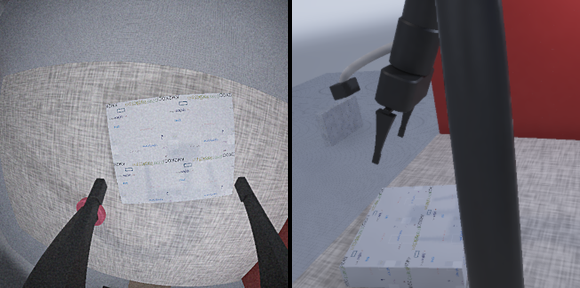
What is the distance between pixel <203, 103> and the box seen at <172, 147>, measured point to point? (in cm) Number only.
10
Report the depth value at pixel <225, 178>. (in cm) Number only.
25
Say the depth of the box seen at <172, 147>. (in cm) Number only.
26
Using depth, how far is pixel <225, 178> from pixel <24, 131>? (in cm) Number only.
59
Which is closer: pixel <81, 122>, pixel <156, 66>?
pixel <156, 66>
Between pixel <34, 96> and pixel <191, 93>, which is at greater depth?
pixel <34, 96>
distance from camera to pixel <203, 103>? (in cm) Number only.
23
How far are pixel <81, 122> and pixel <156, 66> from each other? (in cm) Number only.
22
